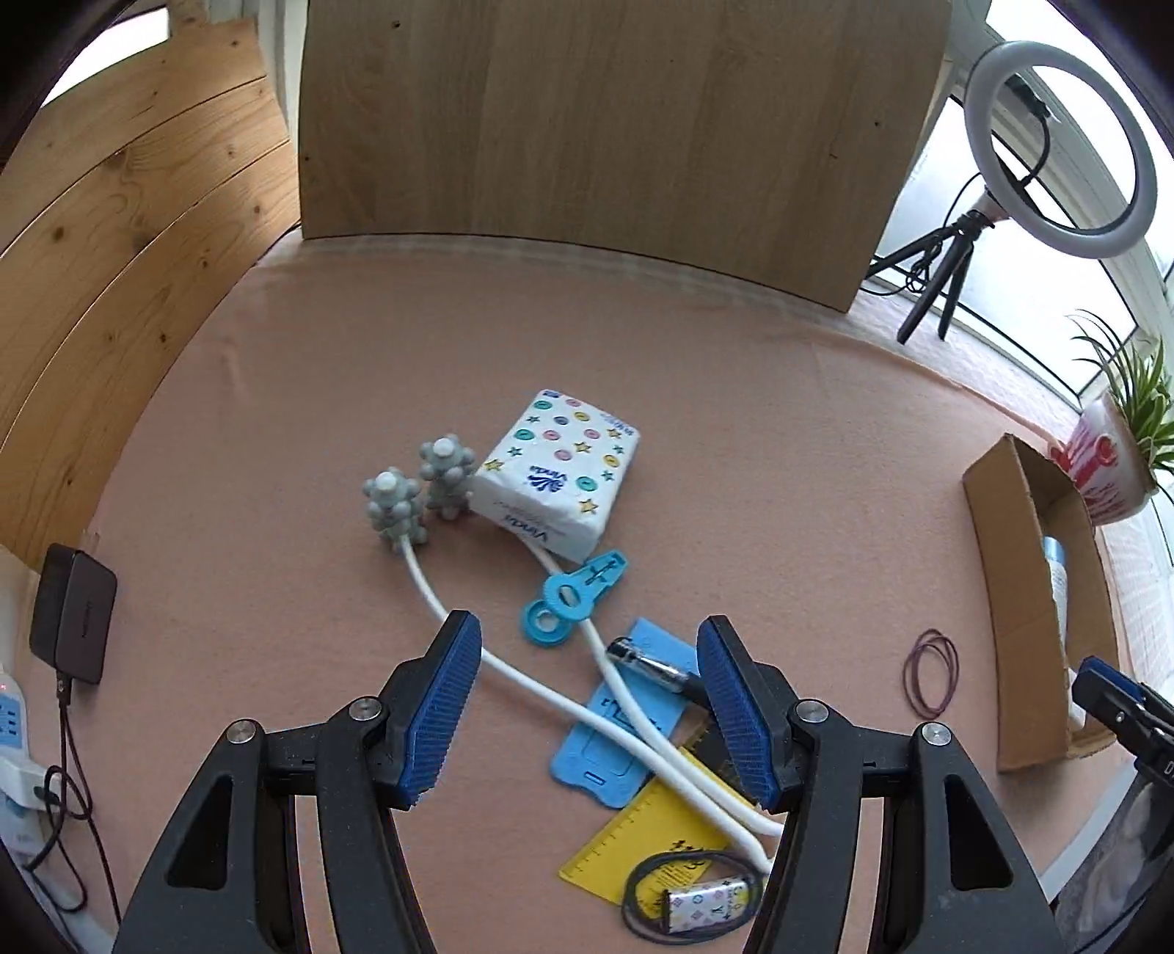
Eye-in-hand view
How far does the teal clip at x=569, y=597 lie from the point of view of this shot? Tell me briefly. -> The teal clip at x=569, y=597 sits about 17.9 cm away.
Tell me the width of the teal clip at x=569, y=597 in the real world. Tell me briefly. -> I'd estimate 2.2 cm.
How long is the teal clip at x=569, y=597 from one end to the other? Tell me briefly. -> I'd guess 4.7 cm.
